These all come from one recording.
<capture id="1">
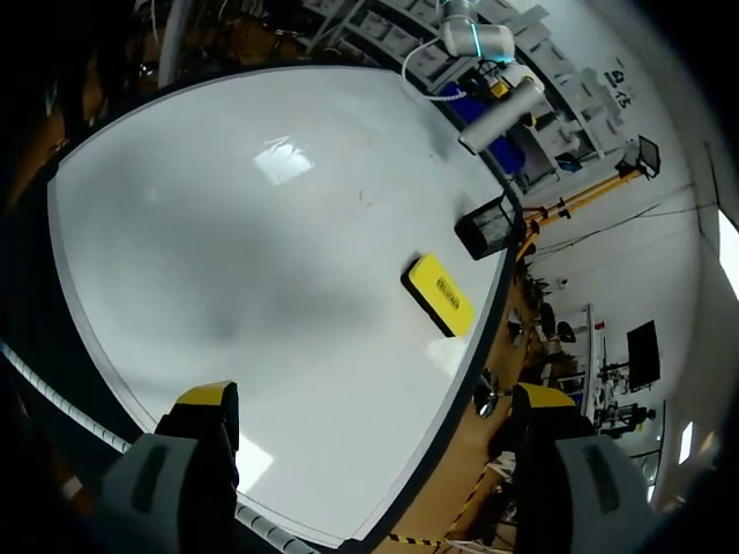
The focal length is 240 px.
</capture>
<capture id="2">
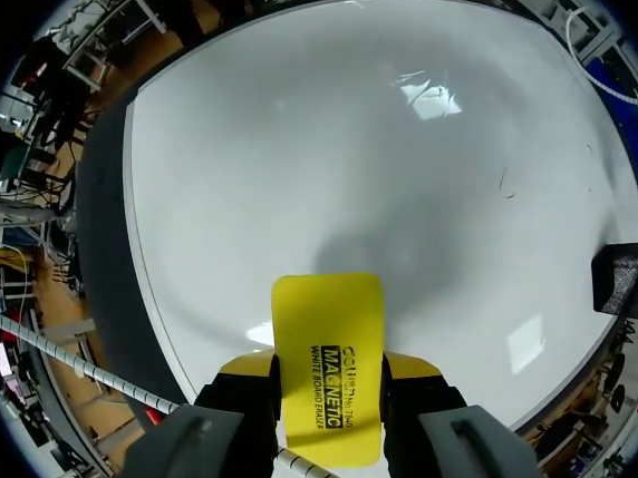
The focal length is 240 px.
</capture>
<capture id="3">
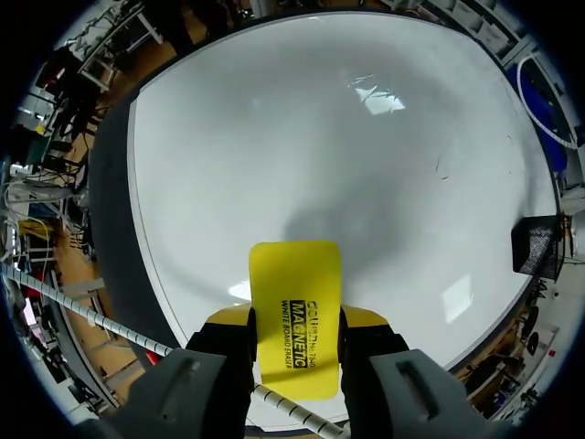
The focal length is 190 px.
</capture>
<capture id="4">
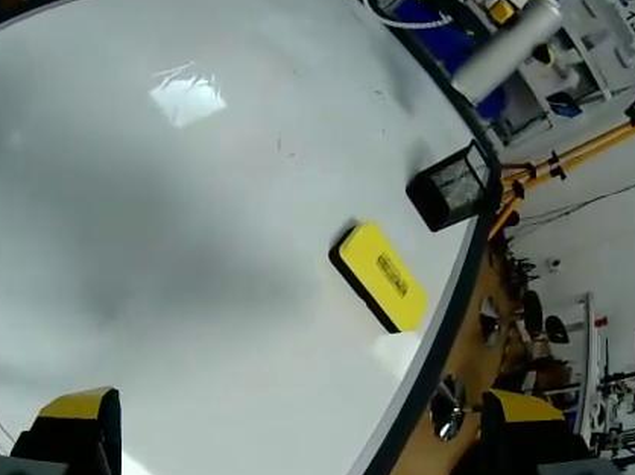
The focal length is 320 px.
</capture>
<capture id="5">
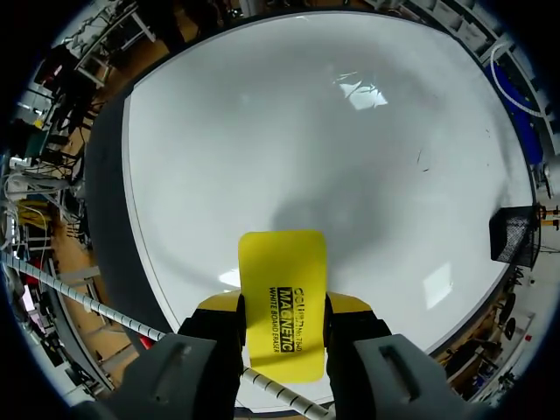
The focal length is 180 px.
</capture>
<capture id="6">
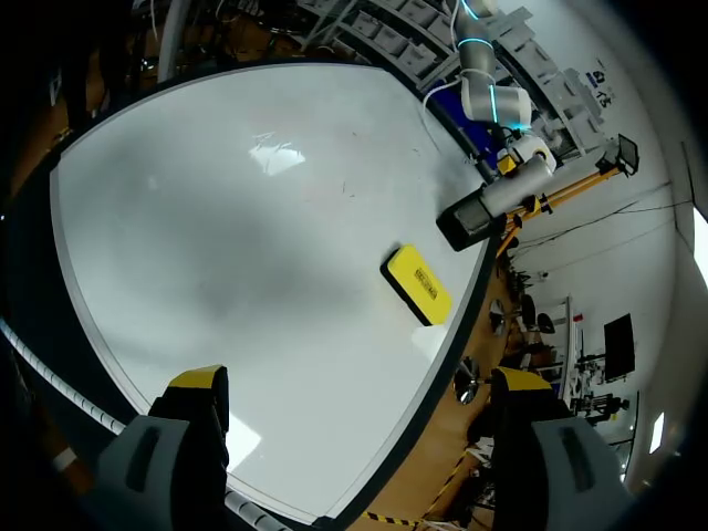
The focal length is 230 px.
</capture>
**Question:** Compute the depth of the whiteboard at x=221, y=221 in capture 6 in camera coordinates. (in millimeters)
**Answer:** 200

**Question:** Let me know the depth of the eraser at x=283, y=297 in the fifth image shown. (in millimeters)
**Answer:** 88

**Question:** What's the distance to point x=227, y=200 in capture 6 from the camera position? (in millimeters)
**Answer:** 207

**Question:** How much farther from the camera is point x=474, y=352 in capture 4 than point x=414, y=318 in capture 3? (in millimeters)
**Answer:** 1631

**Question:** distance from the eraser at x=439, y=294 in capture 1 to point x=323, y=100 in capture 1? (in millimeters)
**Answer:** 366

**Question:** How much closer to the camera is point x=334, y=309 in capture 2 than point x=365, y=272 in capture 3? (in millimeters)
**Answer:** 70

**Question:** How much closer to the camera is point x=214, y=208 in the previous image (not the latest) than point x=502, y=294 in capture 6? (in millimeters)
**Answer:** 2033

